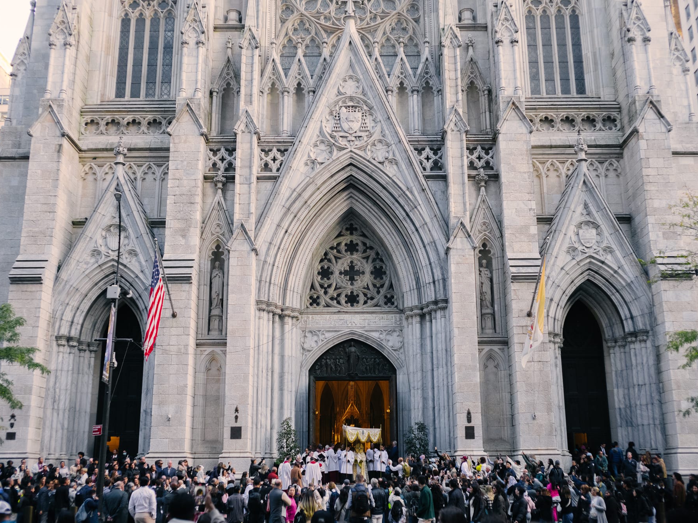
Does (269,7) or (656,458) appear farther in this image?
(269,7)

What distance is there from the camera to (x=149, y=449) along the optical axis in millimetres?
23081

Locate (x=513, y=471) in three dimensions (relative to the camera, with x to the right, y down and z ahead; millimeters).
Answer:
(4359, 5570, 18977)

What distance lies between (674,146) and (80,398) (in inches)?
921

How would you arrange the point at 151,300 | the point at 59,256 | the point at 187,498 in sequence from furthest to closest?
the point at 59,256, the point at 151,300, the point at 187,498

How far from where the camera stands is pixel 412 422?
25.2 m

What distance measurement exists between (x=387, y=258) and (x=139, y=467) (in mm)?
11772

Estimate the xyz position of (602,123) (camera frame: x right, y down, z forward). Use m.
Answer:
(9.62, -5.26, 27.18)

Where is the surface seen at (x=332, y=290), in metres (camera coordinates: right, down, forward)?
(-0.61, 1.11, 27.22)

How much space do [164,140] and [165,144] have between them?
20 cm

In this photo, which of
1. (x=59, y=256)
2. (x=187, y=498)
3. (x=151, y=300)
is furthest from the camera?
(x=59, y=256)

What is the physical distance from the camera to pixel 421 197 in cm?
2563

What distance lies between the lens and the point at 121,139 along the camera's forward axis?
26951 millimetres

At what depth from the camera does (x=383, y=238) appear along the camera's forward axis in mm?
26744

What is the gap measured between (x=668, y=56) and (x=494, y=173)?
8.50 metres

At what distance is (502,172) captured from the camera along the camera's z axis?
25.3 meters

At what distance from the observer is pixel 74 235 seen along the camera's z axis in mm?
26397

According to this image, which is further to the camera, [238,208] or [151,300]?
[238,208]

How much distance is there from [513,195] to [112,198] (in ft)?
46.8

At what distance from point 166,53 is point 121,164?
19.2ft

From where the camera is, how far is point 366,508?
1221 cm

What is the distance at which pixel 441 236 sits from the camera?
25296 mm

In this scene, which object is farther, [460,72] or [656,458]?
[460,72]
